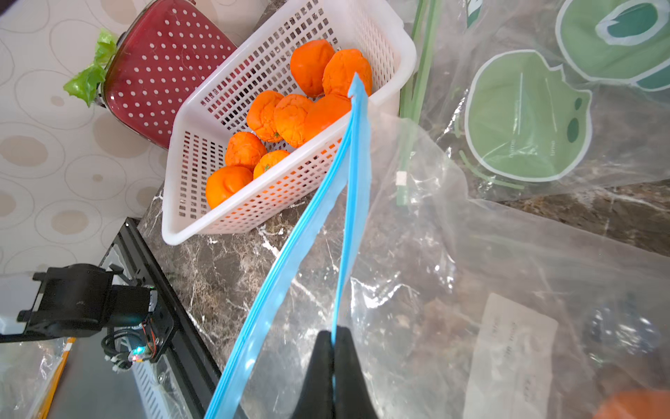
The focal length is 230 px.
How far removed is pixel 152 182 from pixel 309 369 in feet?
2.437

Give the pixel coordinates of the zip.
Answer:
[351, 176]

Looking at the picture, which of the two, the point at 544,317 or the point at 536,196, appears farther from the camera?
the point at 536,196

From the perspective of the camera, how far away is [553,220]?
0.199 metres

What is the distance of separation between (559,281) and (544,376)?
0.219 ft

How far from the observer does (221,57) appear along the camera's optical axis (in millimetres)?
477

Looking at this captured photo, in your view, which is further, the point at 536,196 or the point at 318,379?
the point at 536,196

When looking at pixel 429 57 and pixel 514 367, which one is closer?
pixel 514 367

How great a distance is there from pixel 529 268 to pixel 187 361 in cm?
44.4

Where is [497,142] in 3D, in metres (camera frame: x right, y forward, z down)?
(0.147, 0.211, -0.055)

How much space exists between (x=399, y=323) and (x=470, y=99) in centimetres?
20.6

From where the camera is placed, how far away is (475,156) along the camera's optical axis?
23.5cm

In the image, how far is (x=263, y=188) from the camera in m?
0.250

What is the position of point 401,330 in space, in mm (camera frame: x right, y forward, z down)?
(65, 227, 110)

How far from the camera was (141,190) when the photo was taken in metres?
0.617

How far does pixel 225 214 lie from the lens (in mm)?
285

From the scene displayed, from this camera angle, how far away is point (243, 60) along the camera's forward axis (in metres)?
0.372

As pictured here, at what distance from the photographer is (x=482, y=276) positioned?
211 millimetres
